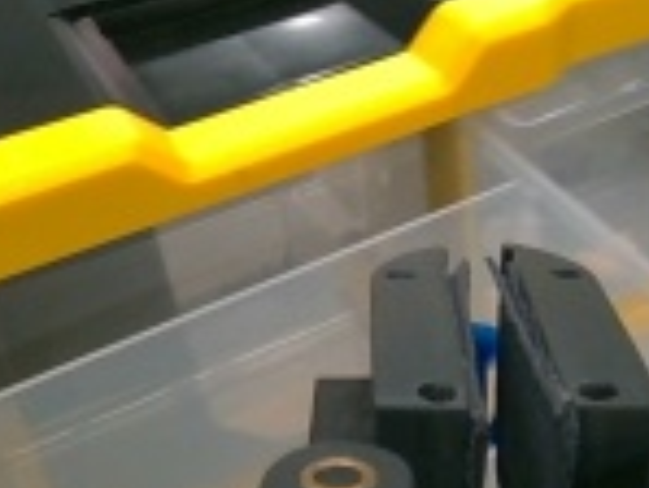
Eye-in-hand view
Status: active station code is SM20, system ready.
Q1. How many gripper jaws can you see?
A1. There are two gripper jaws.

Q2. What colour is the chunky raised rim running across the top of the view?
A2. Bright yellow.

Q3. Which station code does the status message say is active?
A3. SM20

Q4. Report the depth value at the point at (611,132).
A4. 8.7 inches

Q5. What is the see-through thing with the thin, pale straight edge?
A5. It looks like a clear plastic bin or container.

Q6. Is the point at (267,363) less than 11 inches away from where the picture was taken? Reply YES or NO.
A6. YES

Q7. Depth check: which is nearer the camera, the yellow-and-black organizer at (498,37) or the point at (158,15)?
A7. The yellow-and-black organizer at (498,37)

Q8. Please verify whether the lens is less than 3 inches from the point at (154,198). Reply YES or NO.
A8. NO

